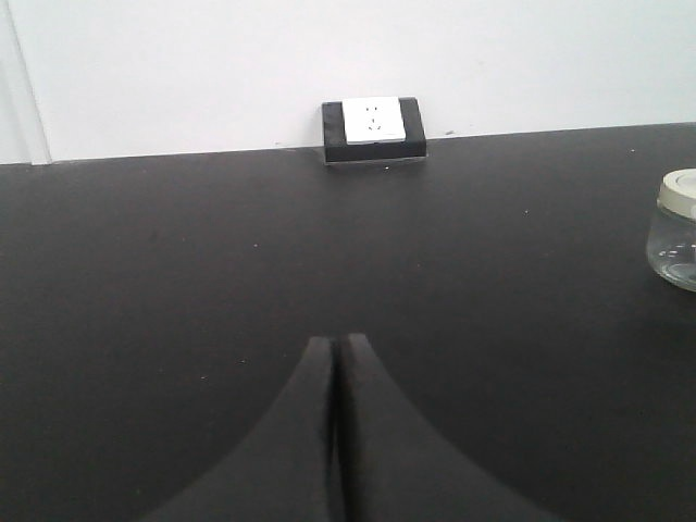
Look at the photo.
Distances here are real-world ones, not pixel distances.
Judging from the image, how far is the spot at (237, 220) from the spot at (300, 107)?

29.3 centimeters.

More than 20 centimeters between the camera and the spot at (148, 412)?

Yes.

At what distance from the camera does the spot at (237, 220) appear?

59.0 centimeters.

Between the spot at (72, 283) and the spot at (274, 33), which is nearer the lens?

The spot at (72, 283).

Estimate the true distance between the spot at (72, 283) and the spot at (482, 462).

37.1 centimeters.

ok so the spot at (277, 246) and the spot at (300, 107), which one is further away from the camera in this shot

The spot at (300, 107).

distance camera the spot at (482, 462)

28.3 centimeters.

